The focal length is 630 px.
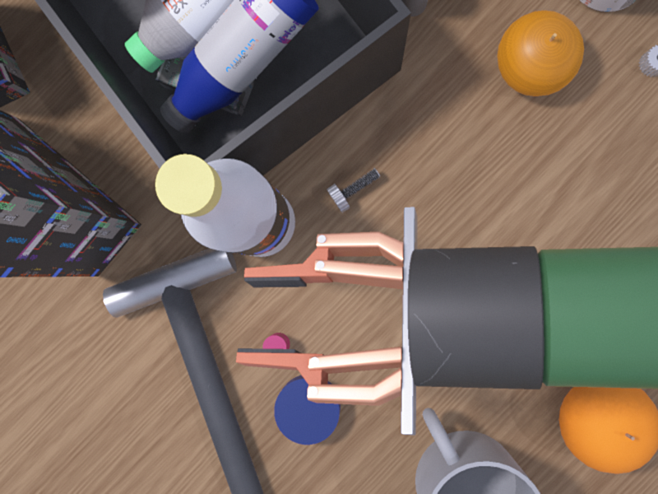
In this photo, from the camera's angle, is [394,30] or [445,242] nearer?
[394,30]

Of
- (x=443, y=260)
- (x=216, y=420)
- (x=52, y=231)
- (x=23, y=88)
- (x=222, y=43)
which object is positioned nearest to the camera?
(x=443, y=260)

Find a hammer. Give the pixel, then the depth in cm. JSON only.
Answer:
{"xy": [194, 350], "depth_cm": 51.8}

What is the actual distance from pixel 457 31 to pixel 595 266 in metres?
0.32

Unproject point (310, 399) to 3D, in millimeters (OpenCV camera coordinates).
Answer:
(-9, 78, 321)

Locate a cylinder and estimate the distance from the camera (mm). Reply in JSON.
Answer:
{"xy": [303, 414], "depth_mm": 513}

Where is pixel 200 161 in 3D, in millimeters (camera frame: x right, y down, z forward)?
(-65, -43, 315)

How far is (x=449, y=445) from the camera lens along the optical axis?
1.489ft

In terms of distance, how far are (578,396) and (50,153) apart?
0.47 metres

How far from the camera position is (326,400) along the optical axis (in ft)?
1.05

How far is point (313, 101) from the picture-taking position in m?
0.46

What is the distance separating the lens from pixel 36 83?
56.2 cm

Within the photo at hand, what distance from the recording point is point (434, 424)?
462 mm

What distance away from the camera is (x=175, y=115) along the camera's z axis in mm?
500

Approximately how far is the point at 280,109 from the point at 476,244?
0.21 metres

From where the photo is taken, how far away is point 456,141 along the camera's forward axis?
539mm

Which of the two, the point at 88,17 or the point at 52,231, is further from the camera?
the point at 88,17

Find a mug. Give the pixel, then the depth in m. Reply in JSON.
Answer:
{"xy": [465, 458], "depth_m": 0.455}

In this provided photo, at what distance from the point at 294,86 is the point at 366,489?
350 mm

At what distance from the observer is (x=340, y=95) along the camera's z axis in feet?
1.59

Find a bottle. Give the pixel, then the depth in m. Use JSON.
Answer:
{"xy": [233, 56], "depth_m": 0.464}
